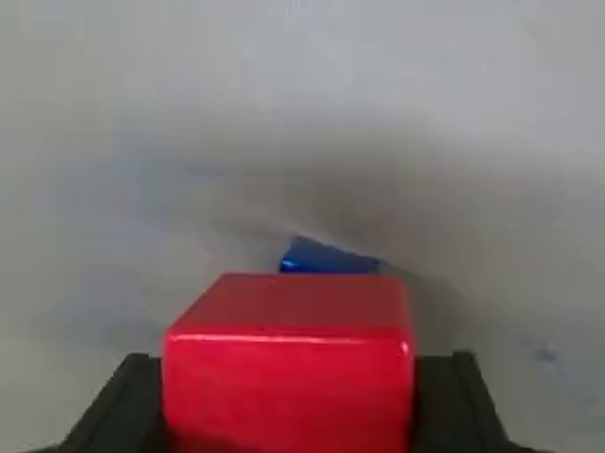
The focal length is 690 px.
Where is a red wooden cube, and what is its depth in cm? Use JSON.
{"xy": [287, 414], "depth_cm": 12.0}
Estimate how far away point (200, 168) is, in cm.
24.0
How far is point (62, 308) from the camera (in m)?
0.245
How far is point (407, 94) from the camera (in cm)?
23.5
